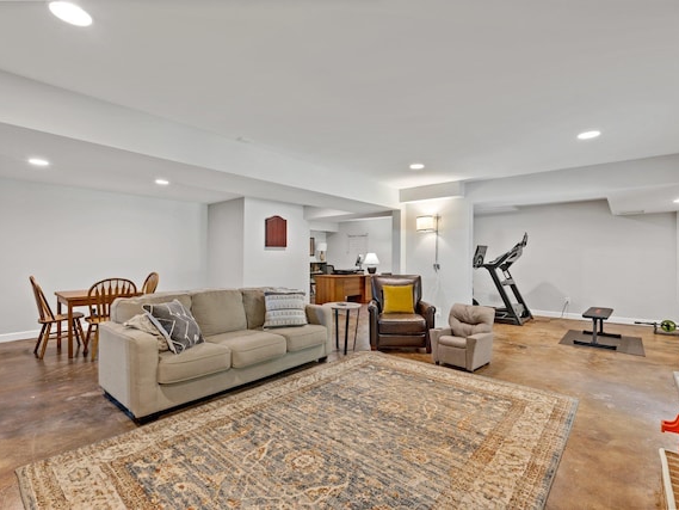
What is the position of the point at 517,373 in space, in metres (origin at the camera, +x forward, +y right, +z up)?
(3.61, 1.88, -1.25)

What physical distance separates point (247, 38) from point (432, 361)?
3.60 meters

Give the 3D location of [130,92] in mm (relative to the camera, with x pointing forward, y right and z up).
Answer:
(2455, -1494, 1161)

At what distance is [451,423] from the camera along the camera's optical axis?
248 centimetres

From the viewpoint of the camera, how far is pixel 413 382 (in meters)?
3.26

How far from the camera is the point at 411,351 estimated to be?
4.46 meters

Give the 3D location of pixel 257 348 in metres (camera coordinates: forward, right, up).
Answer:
(3.11, -0.75, -0.85)

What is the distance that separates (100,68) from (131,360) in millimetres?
1961

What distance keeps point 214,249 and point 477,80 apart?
5.73 metres

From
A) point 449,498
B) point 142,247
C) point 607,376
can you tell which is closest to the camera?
point 449,498

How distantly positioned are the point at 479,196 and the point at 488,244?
2.83 metres

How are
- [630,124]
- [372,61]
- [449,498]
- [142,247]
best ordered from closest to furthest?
[449,498], [372,61], [630,124], [142,247]

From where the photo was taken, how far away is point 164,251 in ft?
20.7

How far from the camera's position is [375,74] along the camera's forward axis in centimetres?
220

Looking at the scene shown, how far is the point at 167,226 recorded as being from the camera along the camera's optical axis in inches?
250

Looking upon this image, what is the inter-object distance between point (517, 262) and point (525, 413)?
5.44 meters

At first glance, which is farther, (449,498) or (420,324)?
(420,324)

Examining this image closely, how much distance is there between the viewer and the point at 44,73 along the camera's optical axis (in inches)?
87.0

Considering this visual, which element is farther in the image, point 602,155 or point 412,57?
point 602,155

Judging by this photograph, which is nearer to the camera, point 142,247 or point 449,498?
point 449,498

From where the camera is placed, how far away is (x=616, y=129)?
10.2 feet

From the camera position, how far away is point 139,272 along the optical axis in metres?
6.00

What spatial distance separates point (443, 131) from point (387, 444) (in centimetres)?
266
